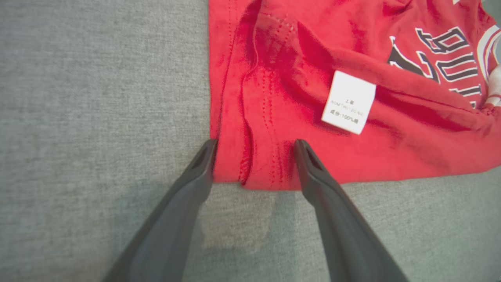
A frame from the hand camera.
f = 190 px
Horizontal centring requires the white label to move toward the left.
Relative to the white label, the garment located at <413, 45> in camera depth is farther.
Vertical direction in the photo, the garment located at <413, 45> to the white label: down.
